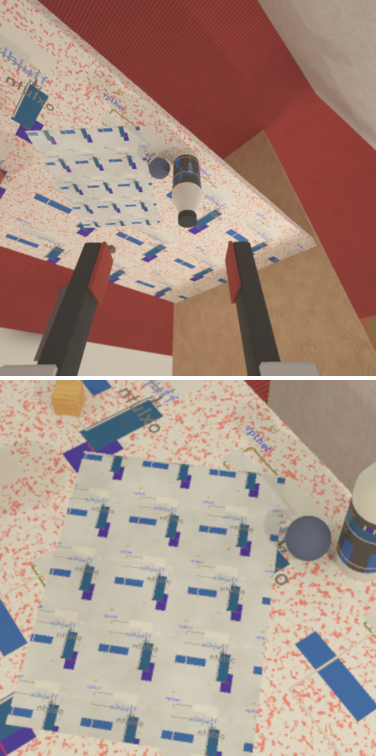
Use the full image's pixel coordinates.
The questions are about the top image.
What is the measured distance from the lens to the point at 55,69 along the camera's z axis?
0.34m

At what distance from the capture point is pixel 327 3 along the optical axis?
1.163ft

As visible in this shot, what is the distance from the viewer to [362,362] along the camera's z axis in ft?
1.67

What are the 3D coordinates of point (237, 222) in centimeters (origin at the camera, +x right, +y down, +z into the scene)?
(13.4, 9.4, 61.6)

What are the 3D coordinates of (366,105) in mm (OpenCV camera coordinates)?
(407, -187, 516)

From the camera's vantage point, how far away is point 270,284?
2.459 ft

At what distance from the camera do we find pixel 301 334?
617mm

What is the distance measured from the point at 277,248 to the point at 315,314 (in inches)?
7.59

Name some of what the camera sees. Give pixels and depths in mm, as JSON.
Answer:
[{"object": "bottle", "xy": [186, 187], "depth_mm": 372}, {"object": "ball", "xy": [159, 168], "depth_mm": 432}]

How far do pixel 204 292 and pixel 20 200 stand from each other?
2.400ft

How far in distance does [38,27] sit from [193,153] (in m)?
0.29

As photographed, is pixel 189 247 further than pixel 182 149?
Yes

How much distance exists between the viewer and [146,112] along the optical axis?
0.39 m

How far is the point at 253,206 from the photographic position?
0.57 m

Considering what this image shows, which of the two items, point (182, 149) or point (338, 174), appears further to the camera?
point (338, 174)

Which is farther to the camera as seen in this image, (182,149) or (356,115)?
(356,115)

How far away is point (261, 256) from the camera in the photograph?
2.443 ft

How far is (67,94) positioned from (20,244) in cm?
53.7
